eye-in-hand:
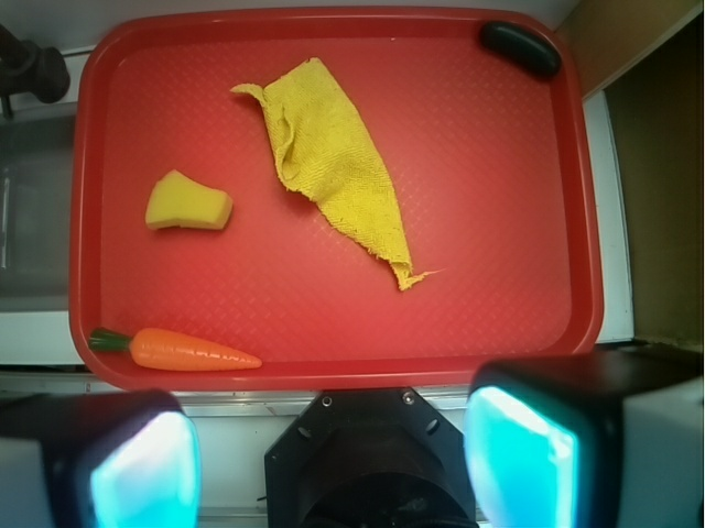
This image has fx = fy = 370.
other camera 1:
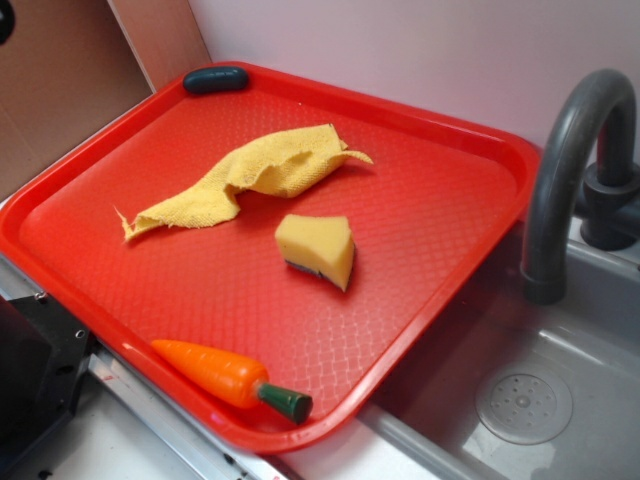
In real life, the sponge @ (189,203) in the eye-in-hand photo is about 7 centimetres long.
